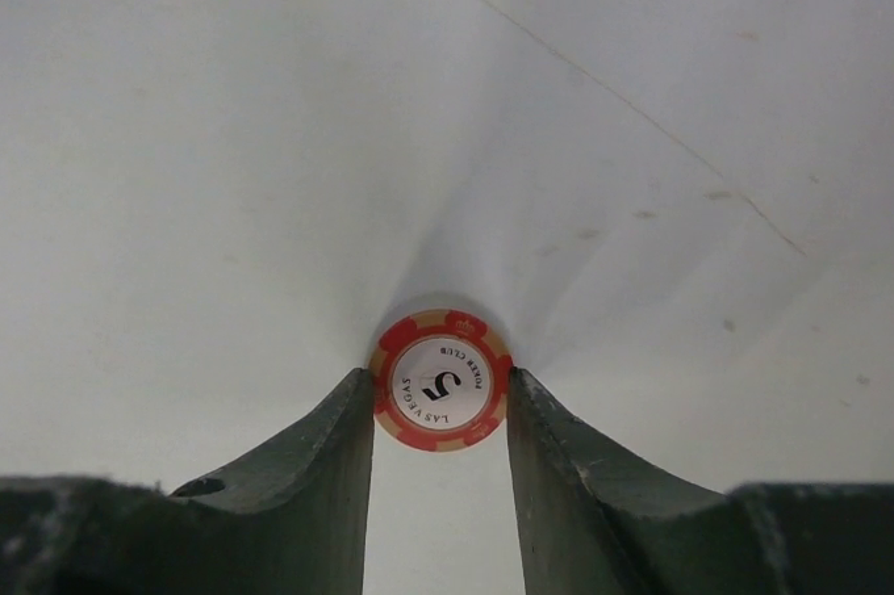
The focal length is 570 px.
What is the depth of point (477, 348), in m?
0.148
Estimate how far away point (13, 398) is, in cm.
14.9
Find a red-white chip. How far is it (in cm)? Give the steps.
Location: (441, 363)
Edges: (441, 309), (441, 451)
Apparent size = 451 − 309 = 142 px
Actual size ≈ 3.8 cm
Depth = focal length × actual size ÷ apparent size = 570 × 3.8 ÷ 142 = 15.3 cm
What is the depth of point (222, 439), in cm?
15.3
